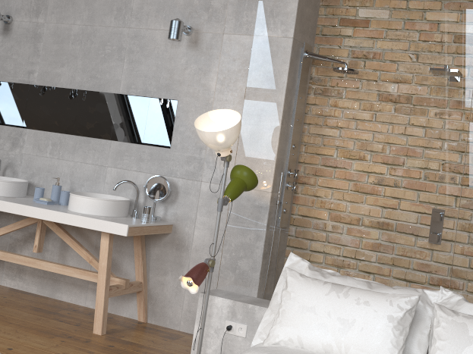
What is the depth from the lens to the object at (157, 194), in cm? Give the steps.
Edge pixels: (147, 180), (154, 221)
Real span across the view: about 30.8 cm
Apparent span = sqrt((154 - 147)^2 + (221 - 180)^2) = 42 px
Focal length: about 670 px
Depth = focal length * real span / apparent span = 670 * 30.8 / 42 = 491.3 cm
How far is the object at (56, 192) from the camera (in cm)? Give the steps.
Edge pixels: (58, 177), (54, 203)
Real span across the view: about 20.6 cm
Apparent span = sqrt((58 - 54)^2 + (203 - 177)^2) = 26 px
Depth = focal length * real span / apparent span = 670 * 20.6 / 26 = 530.8 cm
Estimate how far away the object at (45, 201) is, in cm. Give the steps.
Edge pixels: (33, 200), (57, 203)
Real span across the view: about 18.5 cm
Apparent span = sqrt((57 - 33)^2 + (203 - 200)^2) = 24 px
Depth = focal length * real span / apparent span = 670 * 18.5 / 24 = 516.5 cm
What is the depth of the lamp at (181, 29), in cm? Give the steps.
Edge pixels: (169, 30), (192, 30)
Real span across the view: about 17.8 cm
Apparent span = 192 - 169 = 23 px
Depth = focal length * real span / apparent span = 670 * 17.8 / 23 = 518.5 cm
